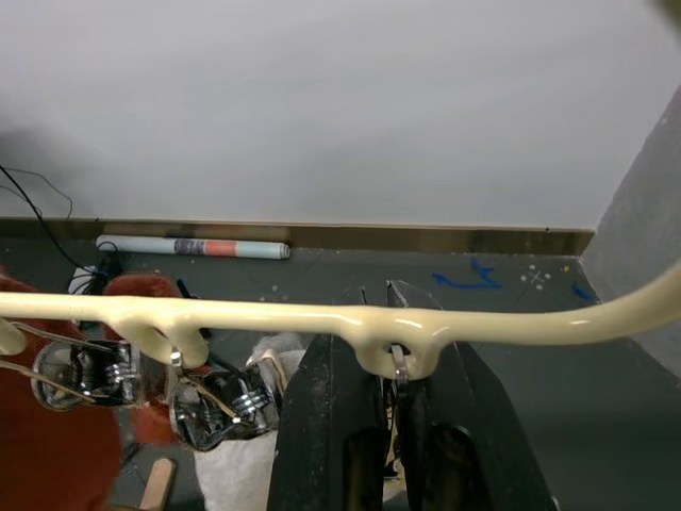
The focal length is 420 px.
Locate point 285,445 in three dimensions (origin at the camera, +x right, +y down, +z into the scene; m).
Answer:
(-0.008, 0.027, 0.061)

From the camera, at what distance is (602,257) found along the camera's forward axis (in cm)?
94.0

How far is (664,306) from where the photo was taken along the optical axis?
0.062 meters

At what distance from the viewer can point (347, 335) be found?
0.067 metres

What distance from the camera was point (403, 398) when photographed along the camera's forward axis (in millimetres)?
68

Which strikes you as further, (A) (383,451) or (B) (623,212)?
(B) (623,212)

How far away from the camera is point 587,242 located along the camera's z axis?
990mm

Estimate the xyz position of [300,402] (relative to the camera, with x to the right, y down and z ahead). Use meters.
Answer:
(-0.006, 0.022, 0.065)

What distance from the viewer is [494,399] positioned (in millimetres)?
64

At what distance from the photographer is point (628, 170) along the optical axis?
33.15 inches

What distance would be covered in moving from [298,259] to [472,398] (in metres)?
1.068

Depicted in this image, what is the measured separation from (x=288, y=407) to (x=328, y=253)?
1.059 meters

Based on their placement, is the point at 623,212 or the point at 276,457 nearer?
the point at 276,457

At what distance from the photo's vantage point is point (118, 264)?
3.916 ft

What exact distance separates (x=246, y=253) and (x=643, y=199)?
0.910m

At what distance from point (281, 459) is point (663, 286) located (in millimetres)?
62

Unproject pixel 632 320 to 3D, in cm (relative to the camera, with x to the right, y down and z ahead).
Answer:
(4.4, 1.0, 6.2)

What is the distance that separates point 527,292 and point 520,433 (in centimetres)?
101.2

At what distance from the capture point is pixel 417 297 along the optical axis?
0.084 meters
